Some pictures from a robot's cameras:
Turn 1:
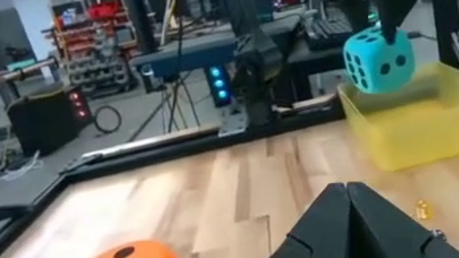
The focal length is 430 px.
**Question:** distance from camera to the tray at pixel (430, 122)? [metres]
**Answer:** ~0.49 meters

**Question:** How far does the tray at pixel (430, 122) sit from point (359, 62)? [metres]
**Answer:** ~0.15 meters

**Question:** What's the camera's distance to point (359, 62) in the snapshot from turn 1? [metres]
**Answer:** ~0.60 meters

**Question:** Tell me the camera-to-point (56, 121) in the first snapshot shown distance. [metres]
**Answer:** ~4.68 meters

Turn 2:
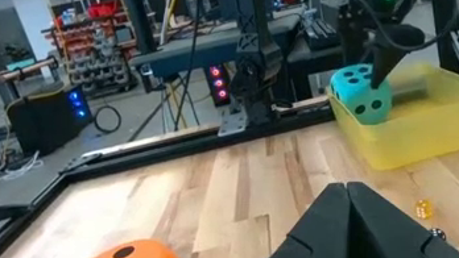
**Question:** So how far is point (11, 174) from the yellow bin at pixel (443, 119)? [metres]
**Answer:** ~4.46 meters

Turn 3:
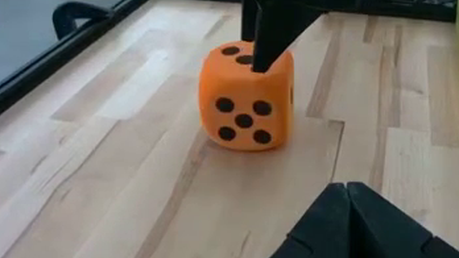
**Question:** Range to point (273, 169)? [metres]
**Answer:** ~0.39 meters

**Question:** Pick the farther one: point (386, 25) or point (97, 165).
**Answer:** point (386, 25)

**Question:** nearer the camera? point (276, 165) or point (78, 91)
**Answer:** point (276, 165)

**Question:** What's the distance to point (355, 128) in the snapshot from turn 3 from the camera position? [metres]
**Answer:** ~0.42 meters

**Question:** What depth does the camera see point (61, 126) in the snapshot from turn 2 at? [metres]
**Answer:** ~4.72 meters

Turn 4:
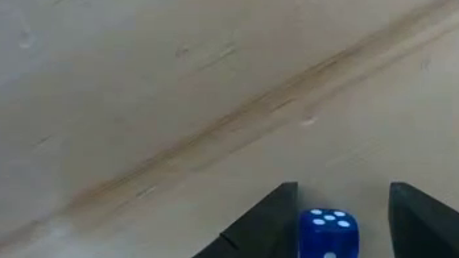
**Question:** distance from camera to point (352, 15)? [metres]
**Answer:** ~0.10 meters

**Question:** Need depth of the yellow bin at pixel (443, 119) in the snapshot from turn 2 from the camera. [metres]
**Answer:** ~0.49 meters

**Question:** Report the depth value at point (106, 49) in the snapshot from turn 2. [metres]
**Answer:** ~5.10 meters

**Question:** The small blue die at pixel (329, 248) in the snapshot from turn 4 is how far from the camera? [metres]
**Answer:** ~0.10 meters

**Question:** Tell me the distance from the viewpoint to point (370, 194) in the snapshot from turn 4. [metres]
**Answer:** ~0.11 meters

